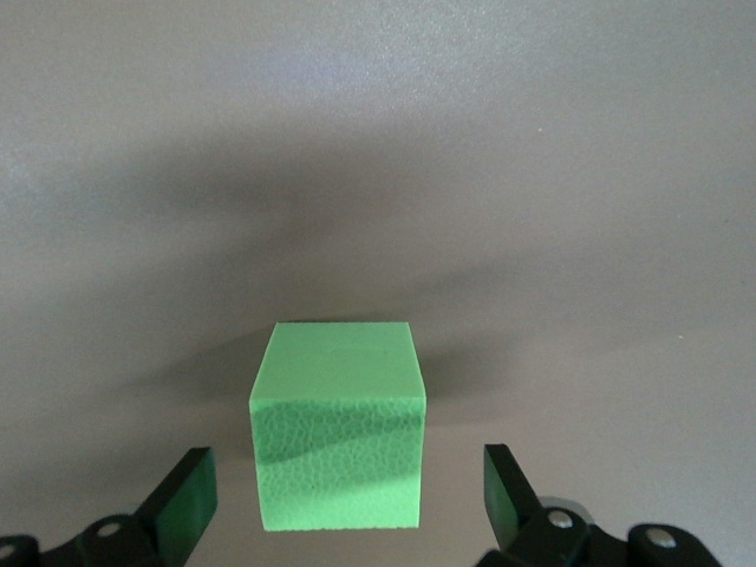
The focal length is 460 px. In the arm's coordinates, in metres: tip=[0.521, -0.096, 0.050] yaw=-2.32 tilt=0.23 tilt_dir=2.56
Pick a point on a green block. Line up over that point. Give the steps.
Green block: pixel (339, 425)
Going straight down, the gripper lands at: (350, 451)
Error right in the image ≈ -0.004 m
Error up in the image ≈ 0.011 m
Image right, in the arm's axes = (cos(yaw), sin(yaw)) = (cos(-2.32), sin(-2.32)) = (-0.681, -0.732)
Image up, in the arm's axes = (-sin(yaw), cos(yaw)) = (0.732, -0.681)
Move = error right * image right + error up * image up = -0.004 * (-0.681, -0.732) + 0.011 * (0.732, -0.681) = (0.011, -0.005) m
New position = tip + move = (0.521, -0.096) + (0.011, -0.005) = (0.532, -0.101) m
Distance to move = sqrt(0.011^2 + (-0.005)^2) = 0.012 m
Lined up before the move (within 0.02 m)? 0.012 < 0.02, so yes
